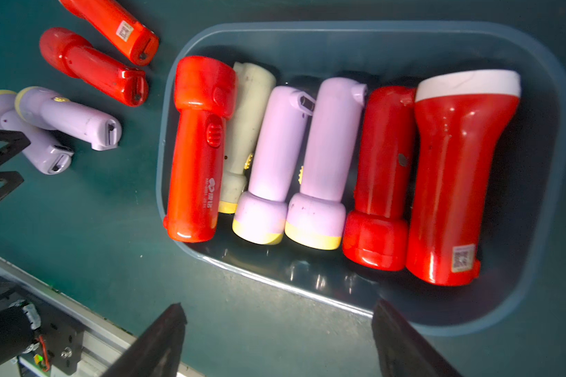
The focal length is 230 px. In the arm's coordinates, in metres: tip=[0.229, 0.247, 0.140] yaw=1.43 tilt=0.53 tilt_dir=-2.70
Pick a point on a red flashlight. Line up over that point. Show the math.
Red flashlight: pixel (205, 82)
Spot straight below the gripper: (307, 255)
Error right in the image ~ -0.066 m
Error up in the image ~ 0.117 m
Image right, in the arm's axes = (cos(yaw), sin(yaw)) = (cos(1.43), sin(1.43)) = (0.140, 0.990)
Image up, in the arm's axes = (-sin(yaw), cos(yaw)) = (-0.990, 0.140)
Move = error right * image right + error up * image up = -0.066 * (0.140, 0.990) + 0.117 * (-0.990, 0.140) = (-0.125, -0.049) m
Goal = tip + move = (0.229, 0.247) + (-0.125, -0.049) = (0.104, 0.198) m
Distance to move = sqrt((-0.125)**2 + (-0.049)**2) = 0.134 m
Lined up before moving (within 0.02 m)? 0.134 >= 0.02, so no
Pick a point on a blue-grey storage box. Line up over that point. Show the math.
Blue-grey storage box: pixel (383, 53)
Spot straight below the gripper: (307, 255)
Error right in the image ~ 0.051 m
Error up in the image ~ 0.134 m
Image right, in the arm's axes = (cos(yaw), sin(yaw)) = (cos(1.43), sin(1.43)) = (0.140, 0.990)
Image up, in the arm's axes = (-sin(yaw), cos(yaw)) = (-0.990, 0.140)
Move = error right * image right + error up * image up = 0.051 * (0.140, 0.990) + 0.134 * (-0.990, 0.140) = (-0.126, 0.069) m
Goal = tip + move = (0.229, 0.247) + (-0.126, 0.069) = (0.103, 0.316) m
Distance to move = sqrt((-0.126)**2 + 0.069**2) = 0.144 m
Lined up before moving (within 0.02 m)? 0.144 >= 0.02, so no
